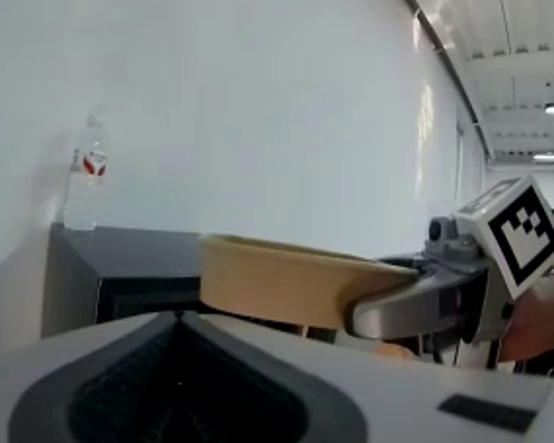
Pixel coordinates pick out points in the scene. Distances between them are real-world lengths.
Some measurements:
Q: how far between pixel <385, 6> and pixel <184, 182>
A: roughly 72.1 in
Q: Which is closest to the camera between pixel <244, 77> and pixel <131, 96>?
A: Pixel <131, 96>, by the look of it.
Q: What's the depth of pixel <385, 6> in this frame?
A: I'd say 64.8 in.
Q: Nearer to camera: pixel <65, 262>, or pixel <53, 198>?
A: Pretty sure it's pixel <65, 262>.
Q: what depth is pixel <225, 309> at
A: Approximately 8.2 in.
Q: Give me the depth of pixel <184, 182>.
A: I'd say 28.1 in.
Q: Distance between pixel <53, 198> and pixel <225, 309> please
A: approx 19.5 in
